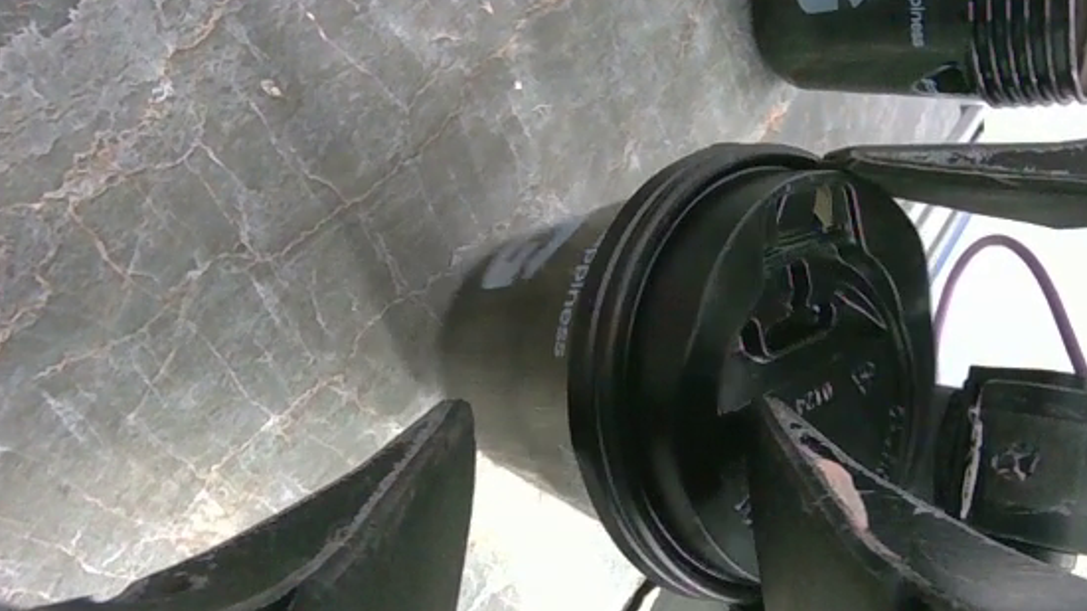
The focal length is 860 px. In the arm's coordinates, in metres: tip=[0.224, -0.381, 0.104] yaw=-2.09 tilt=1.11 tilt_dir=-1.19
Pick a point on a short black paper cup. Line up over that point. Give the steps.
Short black paper cup: pixel (530, 356)
Spot straight below the gripper: (562, 412)
Error right in the image ~ 0.004 m
Error up in the image ~ 0.009 m
Image right, in the arm's axes = (cos(yaw), sin(yaw)) = (cos(-2.09), sin(-2.09)) = (-0.496, -0.868)
Image up, in the arm's axes = (-sin(yaw), cos(yaw)) = (0.868, -0.496)
Move = error right * image right + error up * image up = 0.004 * (-0.496, -0.868) + 0.009 * (0.868, -0.496) = (0.006, -0.008) m
Target = tip + move = (0.224, -0.381) + (0.006, -0.008) = (0.230, -0.389) m
Length of the move = sqrt(0.006**2 + (-0.008)**2) = 0.010 m
Lined up before moving (within 0.02 m)? 0.010 < 0.02, so yes
